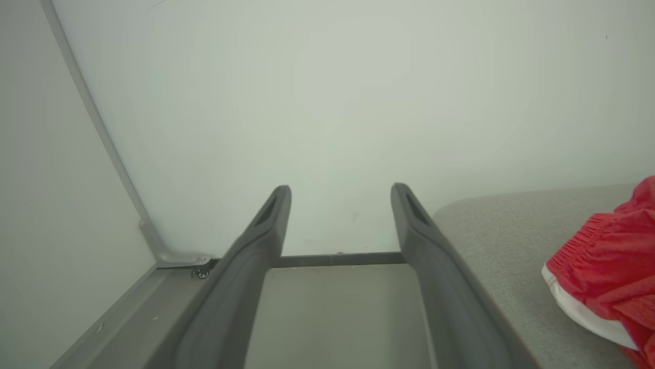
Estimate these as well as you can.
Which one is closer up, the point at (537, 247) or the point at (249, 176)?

the point at (537, 247)

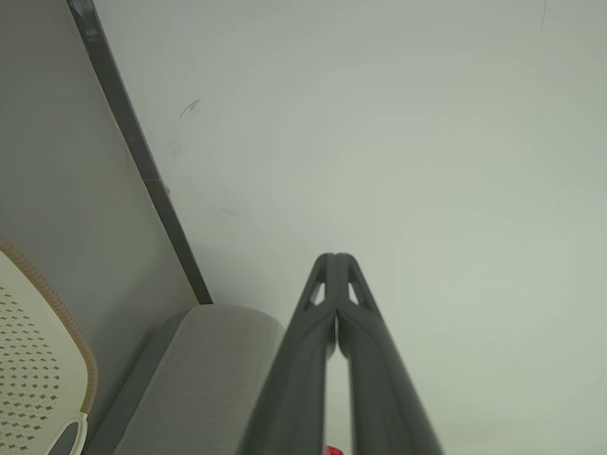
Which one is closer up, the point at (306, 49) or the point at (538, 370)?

the point at (306, 49)

